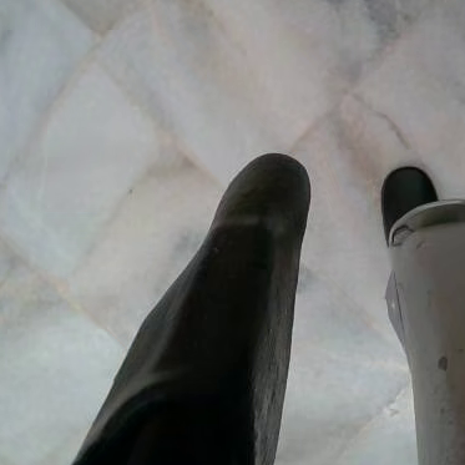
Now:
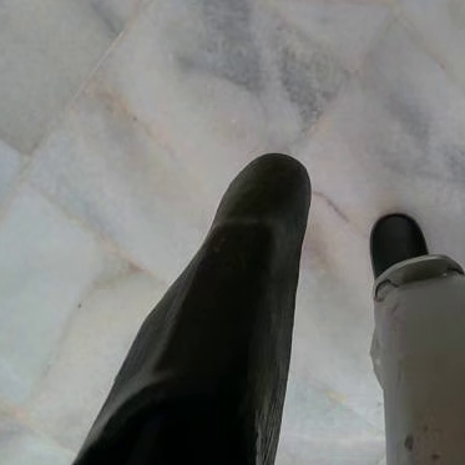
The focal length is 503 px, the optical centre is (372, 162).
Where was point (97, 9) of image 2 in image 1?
out of view
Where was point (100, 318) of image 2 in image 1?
[149, 207]
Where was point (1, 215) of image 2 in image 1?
[67, 90]
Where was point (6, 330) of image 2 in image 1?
[58, 205]
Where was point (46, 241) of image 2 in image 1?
[107, 123]
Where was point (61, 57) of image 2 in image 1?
out of view
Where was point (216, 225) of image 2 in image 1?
on the gripper
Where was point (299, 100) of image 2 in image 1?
[379, 19]
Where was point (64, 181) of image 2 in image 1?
[132, 66]
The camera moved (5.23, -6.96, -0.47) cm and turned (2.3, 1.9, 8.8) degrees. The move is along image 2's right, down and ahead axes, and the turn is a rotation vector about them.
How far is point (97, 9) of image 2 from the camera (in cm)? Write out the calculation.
Same point in image 1: out of view, so can't triangulate
Depth by eye ≈ 61.6 cm
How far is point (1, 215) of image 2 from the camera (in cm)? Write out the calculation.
Same point in image 1: (67, 90)
Lens distortion: too large to triangulate
Depth by eye ≈ 61.9 cm
